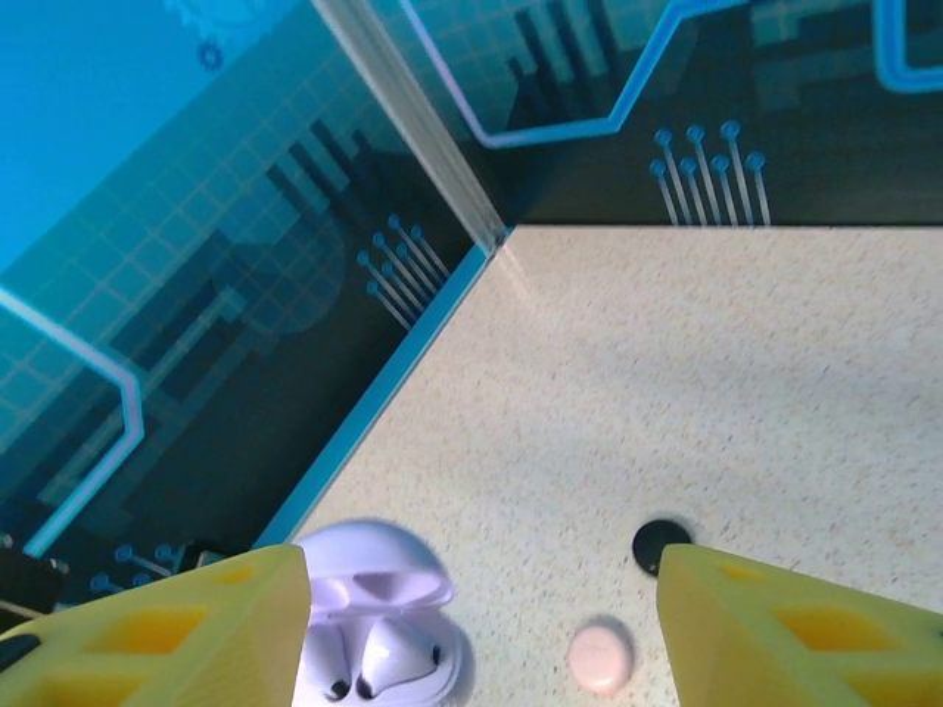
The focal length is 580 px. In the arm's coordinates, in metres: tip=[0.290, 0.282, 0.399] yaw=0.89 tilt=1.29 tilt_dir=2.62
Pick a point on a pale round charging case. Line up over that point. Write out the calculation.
Pale round charging case: at (372, 570)
Where the gripper would land: below the picture
Error right in the picture ≈ -0.036 m
Error up in the picture ≈ 0.016 m
Picture right, in the arm's axes = (cos(yaw), sin(yaw)) = (cos(0.89), sin(0.89)) = (0.629, 0.777)
Picture up, in the arm's axes = (-sin(yaw), cos(yaw)) = (-0.777, 0.629)
Move = error right × picture right + error up × picture up = -0.036 × (0.629, 0.777) + 0.016 × (-0.777, 0.629) = (-0.035, -0.018) m
New position = tip + move = (0.290, 0.282) + (-0.035, -0.018) = (0.255, 0.264) m
Length of the move = √((-0.035)² + (-0.018)²) = 0.039 m
Lined up before the move (within 0.02 m)? 0.039 ≥ 0.02, so no
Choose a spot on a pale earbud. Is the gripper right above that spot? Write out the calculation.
Pale earbud: at (401, 654)
Where the gripper would land: below the picture
Error right in the picture ≈ -0.035 m
Error up in the picture ≈ 0.002 m
Picture right, in the arm's axes = (cos(yaw), sin(yaw)) = (cos(0.89), sin(0.89)) = (0.629, 0.777)
Picture up, in the arm's axes = (-sin(yaw), cos(yaw)) = (-0.777, 0.629)
Move = error right × picture right + error up × picture up = -0.035 × (0.629, 0.777) + 0.002 × (-0.777, 0.629) = (-0.024, -0.026) m
New position = tip + move = (0.290, 0.282) + (-0.024, -0.026) = (0.266, 0.256) m
Length of the move = √((-0.024)² + (-0.026)²) = 0.035 m
Lined up (within 0.02 m)? 0.035 ≥ 0.02, so no
